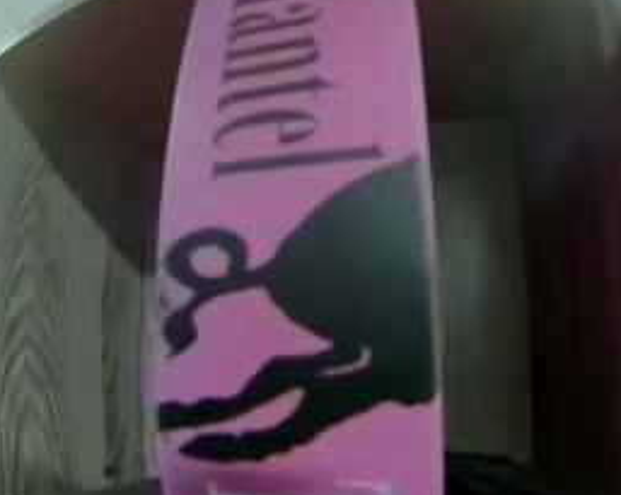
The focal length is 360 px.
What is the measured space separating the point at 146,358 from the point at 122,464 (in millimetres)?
71

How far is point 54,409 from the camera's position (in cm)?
17.3

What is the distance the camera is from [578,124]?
103mm

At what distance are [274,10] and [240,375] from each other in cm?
7.3

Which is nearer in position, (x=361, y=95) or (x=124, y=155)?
(x=361, y=95)

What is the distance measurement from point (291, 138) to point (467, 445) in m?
0.185

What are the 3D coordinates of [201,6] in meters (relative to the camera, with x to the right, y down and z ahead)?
(-0.028, -0.059, 0.081)

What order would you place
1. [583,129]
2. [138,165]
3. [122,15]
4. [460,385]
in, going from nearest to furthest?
1. [583,129]
2. [122,15]
3. [460,385]
4. [138,165]

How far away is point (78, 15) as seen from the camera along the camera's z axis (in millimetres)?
138

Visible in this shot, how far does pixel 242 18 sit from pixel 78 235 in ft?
0.602

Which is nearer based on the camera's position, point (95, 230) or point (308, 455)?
point (308, 455)

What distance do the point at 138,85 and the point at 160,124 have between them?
0.121ft

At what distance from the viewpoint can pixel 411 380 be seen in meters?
0.050

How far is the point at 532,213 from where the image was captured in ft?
0.537

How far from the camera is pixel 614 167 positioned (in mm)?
79

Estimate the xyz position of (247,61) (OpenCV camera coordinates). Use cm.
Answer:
(-1.4, -3.8, 7.1)

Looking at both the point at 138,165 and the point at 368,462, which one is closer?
the point at 368,462

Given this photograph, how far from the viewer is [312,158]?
6.2cm

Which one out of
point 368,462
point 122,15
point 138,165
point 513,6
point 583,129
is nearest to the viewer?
point 368,462

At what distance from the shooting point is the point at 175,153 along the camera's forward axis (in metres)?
0.072

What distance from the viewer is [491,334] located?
0.574 ft

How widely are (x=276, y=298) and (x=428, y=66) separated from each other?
15.8cm

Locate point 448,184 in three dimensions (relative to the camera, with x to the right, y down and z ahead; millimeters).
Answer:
(79, -37, 199)
